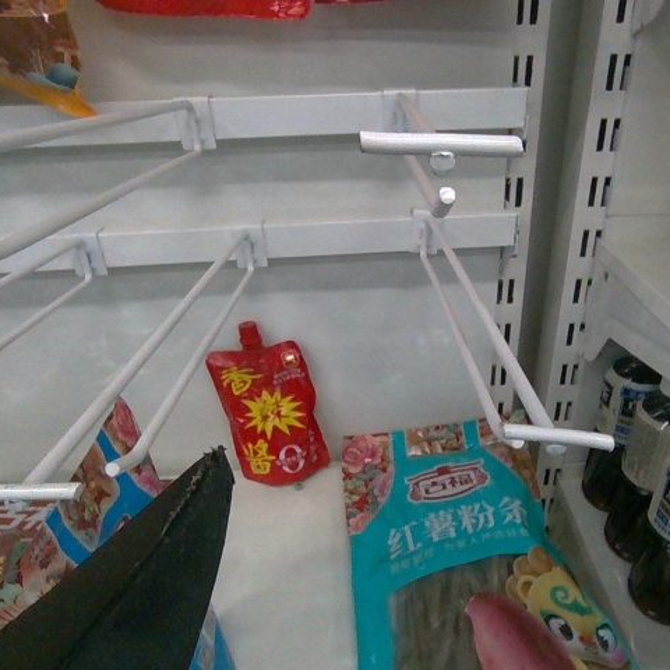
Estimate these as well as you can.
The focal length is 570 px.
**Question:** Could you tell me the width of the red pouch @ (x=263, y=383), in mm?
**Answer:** 88

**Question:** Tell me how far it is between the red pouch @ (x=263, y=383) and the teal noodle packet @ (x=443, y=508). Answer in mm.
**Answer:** 208

